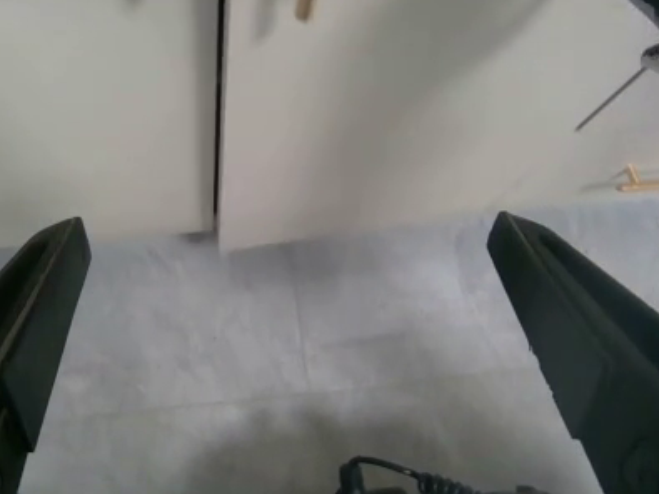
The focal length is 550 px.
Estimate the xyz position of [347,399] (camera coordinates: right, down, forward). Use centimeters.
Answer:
(2.5, 23.6, 84.4)

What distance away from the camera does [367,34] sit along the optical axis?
457 mm

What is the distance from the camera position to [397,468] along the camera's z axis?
810mm

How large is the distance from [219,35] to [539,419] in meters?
0.771

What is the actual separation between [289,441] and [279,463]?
34 mm

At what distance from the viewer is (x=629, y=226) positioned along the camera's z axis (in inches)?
41.93

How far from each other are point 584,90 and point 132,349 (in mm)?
681

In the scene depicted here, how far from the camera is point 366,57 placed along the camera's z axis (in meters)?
0.483

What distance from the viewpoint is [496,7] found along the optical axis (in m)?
0.459

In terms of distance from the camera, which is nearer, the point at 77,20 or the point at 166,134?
the point at 77,20

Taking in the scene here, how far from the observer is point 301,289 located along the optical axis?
0.892m

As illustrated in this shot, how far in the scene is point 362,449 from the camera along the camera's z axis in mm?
822

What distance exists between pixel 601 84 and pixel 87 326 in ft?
2.445

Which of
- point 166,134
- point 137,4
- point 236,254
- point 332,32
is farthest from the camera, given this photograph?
point 236,254

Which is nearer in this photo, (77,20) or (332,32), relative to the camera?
(77,20)

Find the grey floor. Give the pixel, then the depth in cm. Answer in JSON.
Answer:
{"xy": [271, 386], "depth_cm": 82.6}

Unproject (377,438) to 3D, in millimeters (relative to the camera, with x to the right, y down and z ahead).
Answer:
(70, 290, 832)

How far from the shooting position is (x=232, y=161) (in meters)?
0.601
